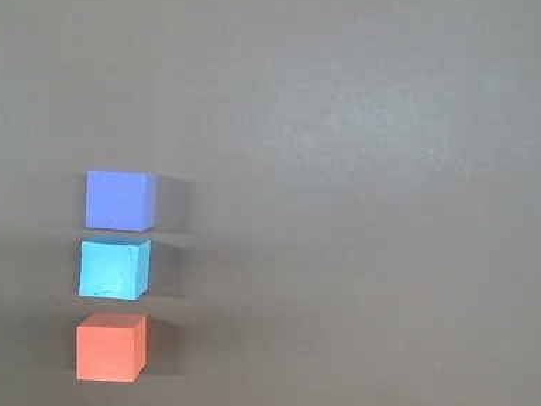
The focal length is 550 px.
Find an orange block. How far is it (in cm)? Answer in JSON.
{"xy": [110, 337], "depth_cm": 58.7}
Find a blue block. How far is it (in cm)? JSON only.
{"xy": [113, 262], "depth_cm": 57.4}
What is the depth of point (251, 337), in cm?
64.9
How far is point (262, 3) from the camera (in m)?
0.596
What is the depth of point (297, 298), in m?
0.642
